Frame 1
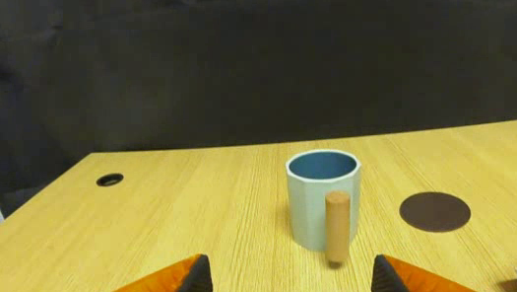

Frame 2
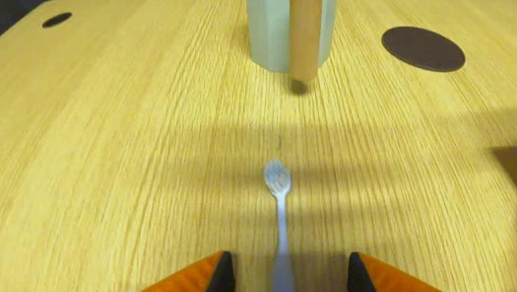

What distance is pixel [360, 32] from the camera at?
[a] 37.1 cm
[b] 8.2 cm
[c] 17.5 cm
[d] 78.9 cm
a
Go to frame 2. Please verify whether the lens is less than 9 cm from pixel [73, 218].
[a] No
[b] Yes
a
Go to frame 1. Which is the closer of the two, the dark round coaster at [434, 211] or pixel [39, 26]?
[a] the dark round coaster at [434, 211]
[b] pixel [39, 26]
a
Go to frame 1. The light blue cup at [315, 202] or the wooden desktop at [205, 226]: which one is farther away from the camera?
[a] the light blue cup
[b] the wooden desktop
b
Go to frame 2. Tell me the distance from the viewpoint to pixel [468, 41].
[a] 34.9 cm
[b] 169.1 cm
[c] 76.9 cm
a
